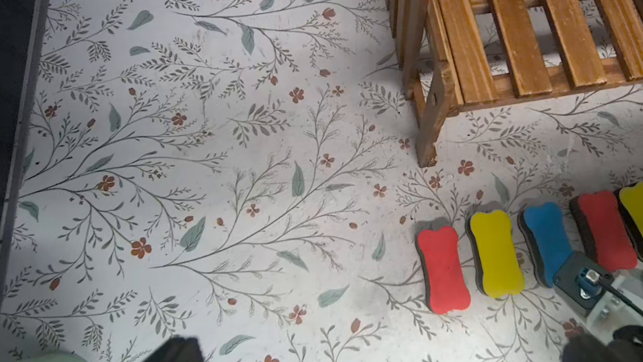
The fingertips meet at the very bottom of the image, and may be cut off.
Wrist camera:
From the fingertips, the distance to the whiteboard erasers at (x=495, y=253) comes to 28.3 cm.
